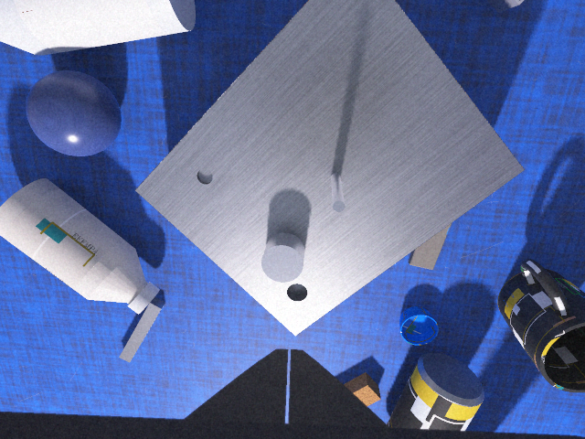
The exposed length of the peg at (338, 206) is 61 millimetres.
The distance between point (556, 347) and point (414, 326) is 125 millimetres.
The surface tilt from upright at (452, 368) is 0°.
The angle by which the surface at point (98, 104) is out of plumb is 24°.
